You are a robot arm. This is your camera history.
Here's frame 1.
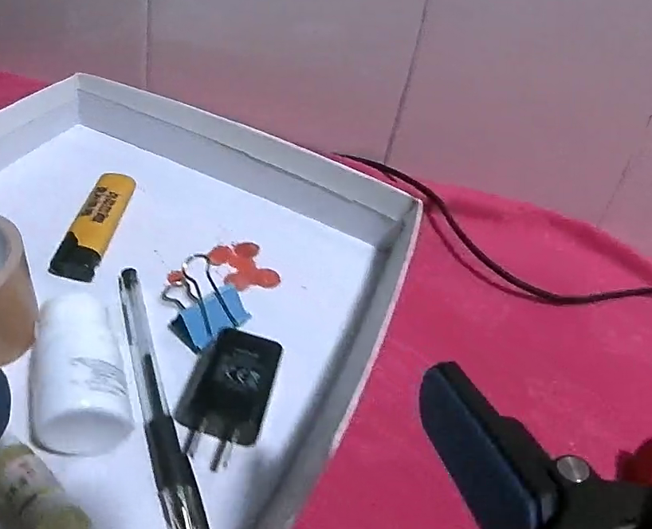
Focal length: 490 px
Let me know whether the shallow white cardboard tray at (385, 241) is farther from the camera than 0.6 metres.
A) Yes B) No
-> B
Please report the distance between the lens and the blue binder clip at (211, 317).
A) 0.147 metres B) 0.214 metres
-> B
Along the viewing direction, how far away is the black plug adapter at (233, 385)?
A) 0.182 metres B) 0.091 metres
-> A
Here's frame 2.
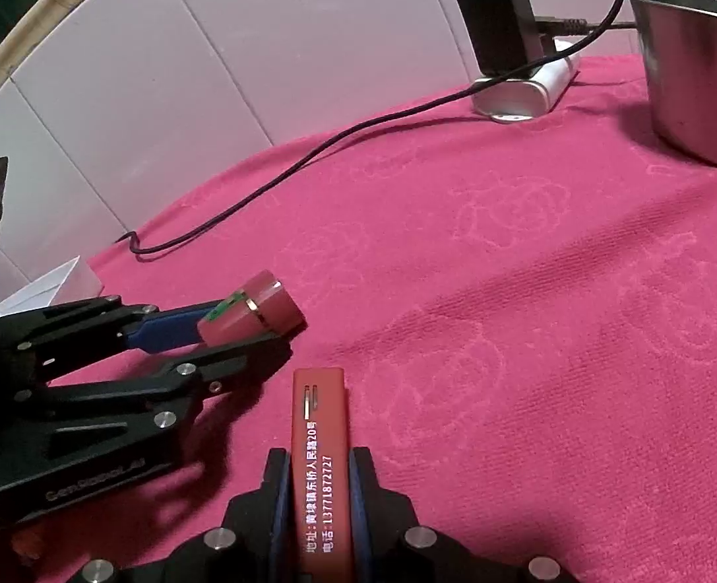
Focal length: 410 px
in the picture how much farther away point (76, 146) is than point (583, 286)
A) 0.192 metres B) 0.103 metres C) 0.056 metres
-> A
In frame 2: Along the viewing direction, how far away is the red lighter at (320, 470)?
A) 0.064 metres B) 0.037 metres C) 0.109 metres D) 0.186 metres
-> C
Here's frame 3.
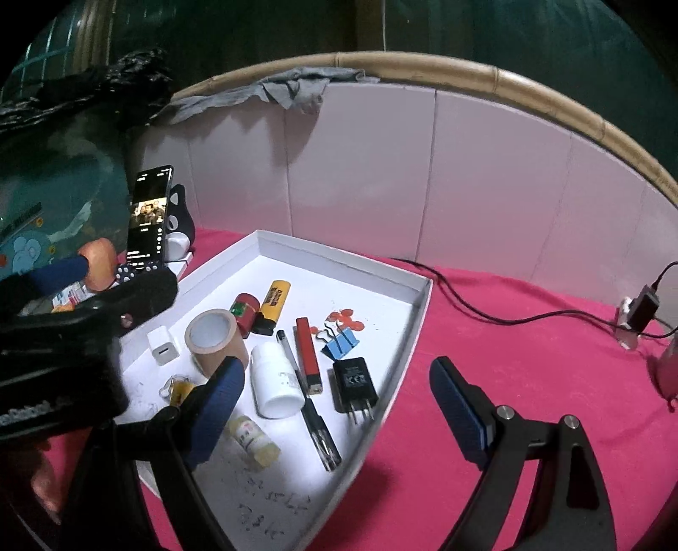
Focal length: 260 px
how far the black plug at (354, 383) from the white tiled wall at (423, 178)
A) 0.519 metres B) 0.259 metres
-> B
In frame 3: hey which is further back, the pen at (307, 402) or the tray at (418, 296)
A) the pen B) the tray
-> B
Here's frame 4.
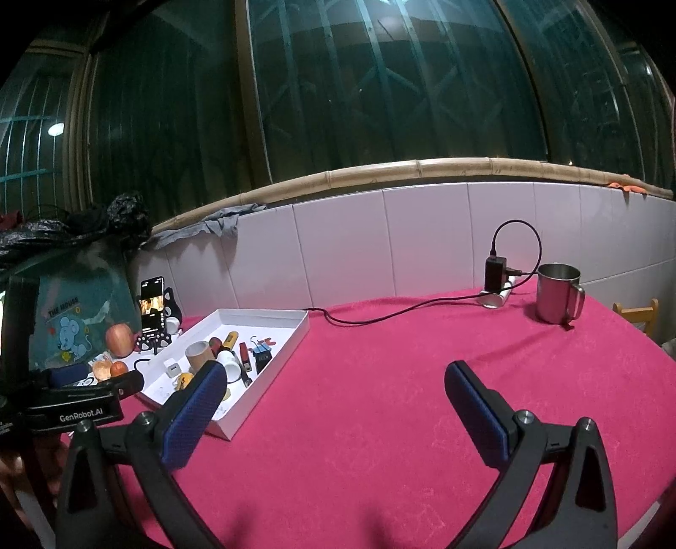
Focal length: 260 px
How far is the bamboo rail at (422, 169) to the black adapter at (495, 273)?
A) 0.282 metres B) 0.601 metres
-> A
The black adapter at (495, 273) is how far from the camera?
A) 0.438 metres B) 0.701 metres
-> A
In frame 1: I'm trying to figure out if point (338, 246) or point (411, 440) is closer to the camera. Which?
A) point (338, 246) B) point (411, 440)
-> B
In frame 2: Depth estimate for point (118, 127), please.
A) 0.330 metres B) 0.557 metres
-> A
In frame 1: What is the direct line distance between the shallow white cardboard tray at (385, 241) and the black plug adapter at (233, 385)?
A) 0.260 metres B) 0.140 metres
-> B
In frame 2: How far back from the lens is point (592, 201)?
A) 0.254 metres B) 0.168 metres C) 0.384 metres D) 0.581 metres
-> B
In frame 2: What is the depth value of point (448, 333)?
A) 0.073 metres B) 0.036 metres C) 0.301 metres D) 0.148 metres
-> D
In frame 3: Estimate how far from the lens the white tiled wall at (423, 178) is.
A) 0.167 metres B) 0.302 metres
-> B
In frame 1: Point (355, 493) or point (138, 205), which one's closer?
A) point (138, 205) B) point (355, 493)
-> B
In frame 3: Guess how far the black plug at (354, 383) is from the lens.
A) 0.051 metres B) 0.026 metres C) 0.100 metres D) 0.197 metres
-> D
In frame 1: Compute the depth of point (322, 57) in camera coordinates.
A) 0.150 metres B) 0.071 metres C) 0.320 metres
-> C
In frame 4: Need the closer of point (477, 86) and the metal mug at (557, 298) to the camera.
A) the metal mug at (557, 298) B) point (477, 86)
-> A
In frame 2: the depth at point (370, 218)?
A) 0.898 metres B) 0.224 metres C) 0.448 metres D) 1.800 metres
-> B
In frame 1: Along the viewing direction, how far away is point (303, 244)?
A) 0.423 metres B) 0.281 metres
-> B
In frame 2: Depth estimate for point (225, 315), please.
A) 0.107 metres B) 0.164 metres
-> B
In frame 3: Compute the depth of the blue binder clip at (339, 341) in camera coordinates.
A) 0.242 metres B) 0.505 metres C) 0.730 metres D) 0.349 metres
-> A
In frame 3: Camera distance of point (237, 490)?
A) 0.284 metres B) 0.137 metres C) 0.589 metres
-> B
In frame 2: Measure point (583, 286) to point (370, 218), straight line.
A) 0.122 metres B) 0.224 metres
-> A
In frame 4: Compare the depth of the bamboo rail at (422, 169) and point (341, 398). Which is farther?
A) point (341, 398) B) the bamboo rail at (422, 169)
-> B
